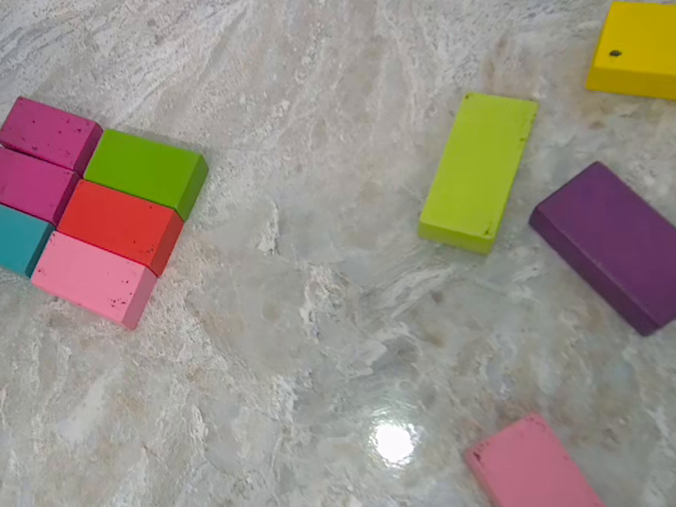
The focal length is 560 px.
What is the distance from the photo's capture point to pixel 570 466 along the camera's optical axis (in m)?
0.215

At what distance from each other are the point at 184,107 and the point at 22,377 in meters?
0.162

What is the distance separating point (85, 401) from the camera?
24.9 cm

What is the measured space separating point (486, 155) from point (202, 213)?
0.428 feet

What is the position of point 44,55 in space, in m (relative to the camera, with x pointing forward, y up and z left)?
(0.331, 0.116, 0.183)

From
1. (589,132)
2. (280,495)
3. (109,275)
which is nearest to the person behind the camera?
(280,495)

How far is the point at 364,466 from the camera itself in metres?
0.232

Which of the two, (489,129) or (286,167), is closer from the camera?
(489,129)

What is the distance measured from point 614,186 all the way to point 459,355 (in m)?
0.083

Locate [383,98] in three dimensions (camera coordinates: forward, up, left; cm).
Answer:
(29.5, 6.9, -1.8)

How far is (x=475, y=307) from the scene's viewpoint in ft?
0.830

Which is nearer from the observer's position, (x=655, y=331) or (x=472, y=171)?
(x=655, y=331)

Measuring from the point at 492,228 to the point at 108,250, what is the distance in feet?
0.569

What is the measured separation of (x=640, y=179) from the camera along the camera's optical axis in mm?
268

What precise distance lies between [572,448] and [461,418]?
3.9 cm

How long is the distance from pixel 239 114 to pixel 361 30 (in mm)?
72

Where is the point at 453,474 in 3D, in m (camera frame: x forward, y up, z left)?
(0.229, -0.082, -0.043)

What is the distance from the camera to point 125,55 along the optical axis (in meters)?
0.324

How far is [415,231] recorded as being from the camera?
10.53 inches

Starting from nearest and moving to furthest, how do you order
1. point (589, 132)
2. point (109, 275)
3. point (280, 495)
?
1. point (280, 495)
2. point (109, 275)
3. point (589, 132)

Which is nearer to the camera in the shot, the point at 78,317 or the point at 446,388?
the point at 446,388

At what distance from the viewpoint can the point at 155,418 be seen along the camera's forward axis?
0.800 feet

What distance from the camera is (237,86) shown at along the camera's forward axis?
0.307 meters
